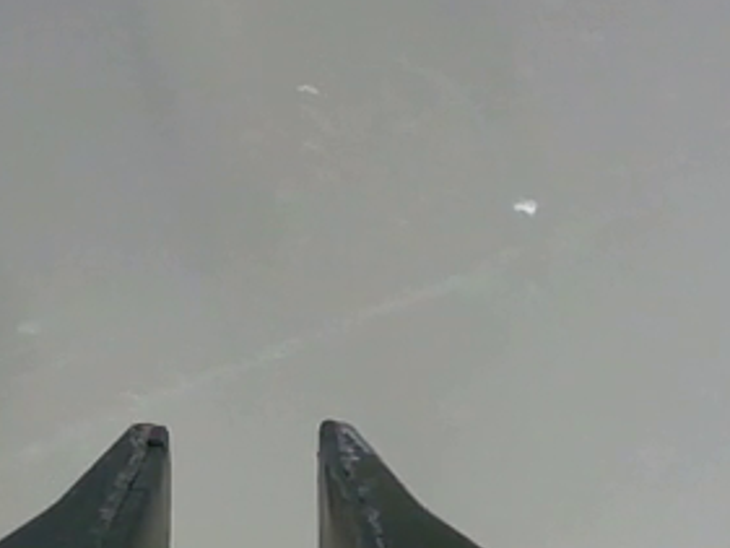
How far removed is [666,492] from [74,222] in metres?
0.19

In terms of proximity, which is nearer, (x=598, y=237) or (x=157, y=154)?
(x=157, y=154)

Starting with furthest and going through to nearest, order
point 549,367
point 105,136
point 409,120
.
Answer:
point 549,367
point 409,120
point 105,136

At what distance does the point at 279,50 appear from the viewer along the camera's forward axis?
9.54 inches

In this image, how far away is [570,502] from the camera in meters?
0.30

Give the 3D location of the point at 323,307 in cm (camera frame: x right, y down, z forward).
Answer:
(-1.1, 0.9, 25.9)

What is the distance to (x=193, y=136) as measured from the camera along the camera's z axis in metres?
0.24

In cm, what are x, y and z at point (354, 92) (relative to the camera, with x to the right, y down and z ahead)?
(-0.3, -4.4, 25.1)

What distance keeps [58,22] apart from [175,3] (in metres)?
0.03

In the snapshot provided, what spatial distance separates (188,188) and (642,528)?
0.558 feet

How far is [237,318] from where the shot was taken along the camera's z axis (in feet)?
0.82

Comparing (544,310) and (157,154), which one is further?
(544,310)

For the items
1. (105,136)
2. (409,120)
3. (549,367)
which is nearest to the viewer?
(105,136)

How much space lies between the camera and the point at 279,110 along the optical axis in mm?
245

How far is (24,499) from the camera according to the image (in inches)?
9.49

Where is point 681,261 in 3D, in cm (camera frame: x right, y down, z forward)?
(8.7, -0.3, 29.4)

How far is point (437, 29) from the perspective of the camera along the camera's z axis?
0.837 feet

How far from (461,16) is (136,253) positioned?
98mm

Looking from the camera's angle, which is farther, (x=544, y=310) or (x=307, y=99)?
(x=544, y=310)

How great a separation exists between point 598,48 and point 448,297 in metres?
0.07

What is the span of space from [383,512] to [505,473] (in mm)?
186

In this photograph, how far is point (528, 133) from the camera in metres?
0.27

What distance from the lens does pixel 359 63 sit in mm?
250
